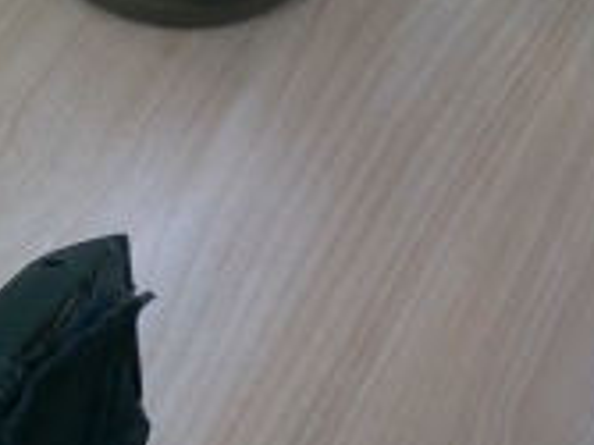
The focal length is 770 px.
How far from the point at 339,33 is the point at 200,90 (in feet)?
0.17

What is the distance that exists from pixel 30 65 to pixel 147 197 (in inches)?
2.17

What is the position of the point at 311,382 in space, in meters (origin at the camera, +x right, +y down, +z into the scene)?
(0.004, 0.045, 0.217)

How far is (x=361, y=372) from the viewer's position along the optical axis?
22.0cm

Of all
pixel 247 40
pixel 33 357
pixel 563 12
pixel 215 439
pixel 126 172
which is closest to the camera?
pixel 33 357

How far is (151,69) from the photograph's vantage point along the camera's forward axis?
24.6cm

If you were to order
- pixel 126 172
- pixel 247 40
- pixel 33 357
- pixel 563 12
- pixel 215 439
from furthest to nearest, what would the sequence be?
1. pixel 563 12
2. pixel 247 40
3. pixel 126 172
4. pixel 215 439
5. pixel 33 357

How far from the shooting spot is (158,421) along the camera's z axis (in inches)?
8.17

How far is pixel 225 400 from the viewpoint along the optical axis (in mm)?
212

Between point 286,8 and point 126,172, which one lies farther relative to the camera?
point 286,8

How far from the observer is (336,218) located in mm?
236

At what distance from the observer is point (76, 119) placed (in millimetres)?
237

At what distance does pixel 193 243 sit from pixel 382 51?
0.09 metres

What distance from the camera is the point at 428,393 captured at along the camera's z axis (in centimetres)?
22.0

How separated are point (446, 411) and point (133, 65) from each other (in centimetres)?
14.1

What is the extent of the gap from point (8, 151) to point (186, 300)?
0.07m

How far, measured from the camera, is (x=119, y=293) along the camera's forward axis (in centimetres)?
9.4

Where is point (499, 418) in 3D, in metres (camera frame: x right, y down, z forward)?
(0.059, 0.057, 0.220)

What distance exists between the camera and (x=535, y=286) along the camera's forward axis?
23.7cm

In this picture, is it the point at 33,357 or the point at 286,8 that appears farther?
the point at 286,8

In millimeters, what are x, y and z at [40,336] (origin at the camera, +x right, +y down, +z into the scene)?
(-25, 11, 77)

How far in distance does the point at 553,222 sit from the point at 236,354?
11.0cm

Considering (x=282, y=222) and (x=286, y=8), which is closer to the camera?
(x=282, y=222)
